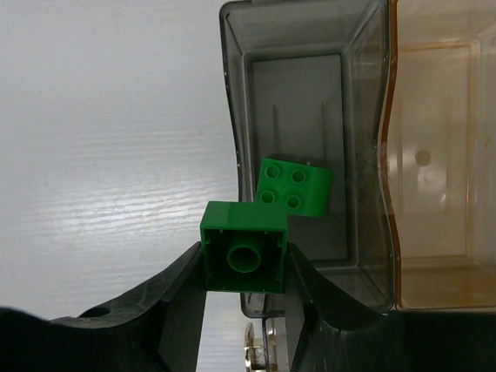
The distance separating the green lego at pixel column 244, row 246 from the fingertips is 1.0 in.
